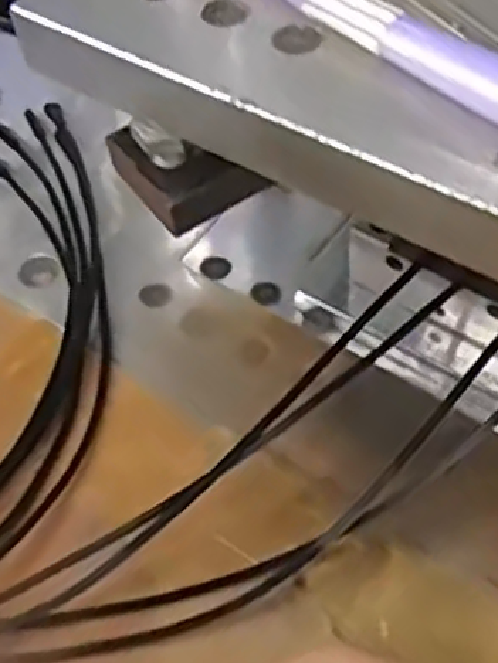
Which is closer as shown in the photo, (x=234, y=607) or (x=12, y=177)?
(x=234, y=607)

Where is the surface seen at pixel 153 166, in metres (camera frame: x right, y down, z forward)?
(-0.029, -0.051, 0.282)

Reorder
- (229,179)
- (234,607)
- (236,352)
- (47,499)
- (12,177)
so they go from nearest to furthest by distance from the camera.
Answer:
(229,179) → (234,607) → (47,499) → (236,352) → (12,177)

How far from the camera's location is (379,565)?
0.357 m

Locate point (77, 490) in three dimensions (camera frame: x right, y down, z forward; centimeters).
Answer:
(-7.2, 6.7, 38.2)

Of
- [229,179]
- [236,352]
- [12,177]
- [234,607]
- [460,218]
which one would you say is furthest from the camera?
[12,177]

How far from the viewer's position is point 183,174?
0.279 meters

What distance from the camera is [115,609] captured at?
0.350m

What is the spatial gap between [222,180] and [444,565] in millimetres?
180

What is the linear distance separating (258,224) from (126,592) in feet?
0.692

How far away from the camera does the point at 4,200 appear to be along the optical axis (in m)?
0.494

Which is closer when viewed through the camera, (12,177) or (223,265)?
(223,265)

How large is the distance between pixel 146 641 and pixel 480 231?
212 mm

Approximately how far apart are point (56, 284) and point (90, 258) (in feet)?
0.070

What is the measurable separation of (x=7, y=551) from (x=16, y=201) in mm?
203

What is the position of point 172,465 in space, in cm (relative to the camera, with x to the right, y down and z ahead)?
(-3.3, 5.8, 39.4)

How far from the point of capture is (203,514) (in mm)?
374

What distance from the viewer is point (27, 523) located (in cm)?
37.2

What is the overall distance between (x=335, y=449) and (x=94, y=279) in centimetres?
14.8

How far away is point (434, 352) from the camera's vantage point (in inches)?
16.29

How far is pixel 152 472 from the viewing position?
391mm

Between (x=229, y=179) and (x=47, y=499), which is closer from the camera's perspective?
(x=229, y=179)

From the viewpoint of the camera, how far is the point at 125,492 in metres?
0.385
